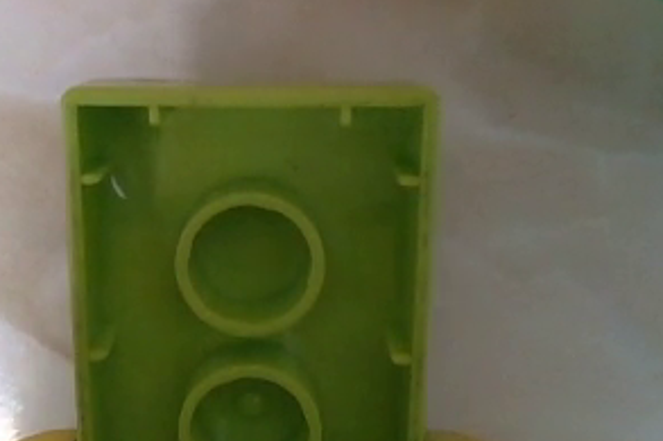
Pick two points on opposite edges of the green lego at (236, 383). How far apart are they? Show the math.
True size ≈ 3.1 cm
Endpoints: (78, 383), (422, 383)
Size in the image = 422 - 78 = 344 px
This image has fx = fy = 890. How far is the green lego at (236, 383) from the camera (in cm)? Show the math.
Depth = focal length · true size / size in the image = 890 · 3.1 / 344 = 8.0 cm
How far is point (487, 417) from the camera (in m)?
0.103
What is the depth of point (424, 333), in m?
0.081
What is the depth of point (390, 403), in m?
0.086
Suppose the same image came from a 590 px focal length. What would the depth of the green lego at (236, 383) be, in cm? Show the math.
Depth = focal length · true size / size in the image = 590 · 3.1 / 344 = 5.3 cm
